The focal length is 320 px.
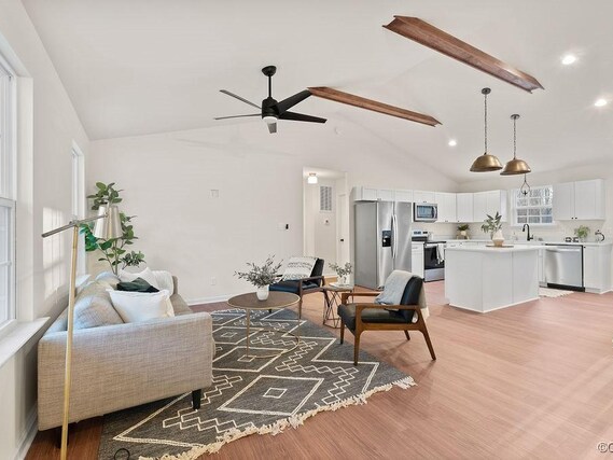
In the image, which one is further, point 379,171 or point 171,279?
point 379,171

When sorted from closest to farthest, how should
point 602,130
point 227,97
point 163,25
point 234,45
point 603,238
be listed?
point 163,25 → point 234,45 → point 227,97 → point 602,130 → point 603,238

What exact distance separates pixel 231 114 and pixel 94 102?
5.54 feet

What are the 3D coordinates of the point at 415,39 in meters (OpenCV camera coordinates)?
(1.03, -1.80, 3.02)

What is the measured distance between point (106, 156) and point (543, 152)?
285 inches

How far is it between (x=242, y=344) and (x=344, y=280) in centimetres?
132

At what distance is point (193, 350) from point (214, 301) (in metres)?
3.19

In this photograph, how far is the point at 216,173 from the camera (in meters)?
5.29

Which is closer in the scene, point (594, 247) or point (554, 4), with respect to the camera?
point (554, 4)

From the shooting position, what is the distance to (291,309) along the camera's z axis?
471cm

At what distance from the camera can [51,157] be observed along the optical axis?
247cm

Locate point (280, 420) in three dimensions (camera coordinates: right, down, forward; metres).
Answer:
(-0.16, 1.20, 2.03)

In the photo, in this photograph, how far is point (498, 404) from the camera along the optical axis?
2.14m

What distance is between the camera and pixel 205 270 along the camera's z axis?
522cm

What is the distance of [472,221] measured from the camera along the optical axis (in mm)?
7686

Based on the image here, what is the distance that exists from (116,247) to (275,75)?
307cm

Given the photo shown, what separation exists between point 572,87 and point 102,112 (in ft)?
18.8

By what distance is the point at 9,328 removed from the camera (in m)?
1.86

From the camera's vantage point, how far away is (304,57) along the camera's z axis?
313 centimetres

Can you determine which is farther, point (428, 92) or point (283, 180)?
point (283, 180)

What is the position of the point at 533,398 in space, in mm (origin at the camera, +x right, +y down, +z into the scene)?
(1593, 1178, 2200)

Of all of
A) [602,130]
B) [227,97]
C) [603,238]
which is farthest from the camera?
[603,238]

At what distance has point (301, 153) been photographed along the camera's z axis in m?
6.04
